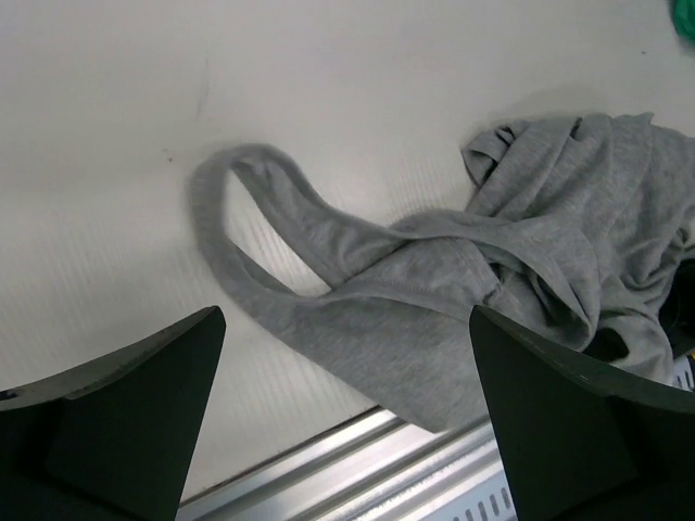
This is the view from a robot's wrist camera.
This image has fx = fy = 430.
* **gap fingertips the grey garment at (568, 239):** 0.209 metres
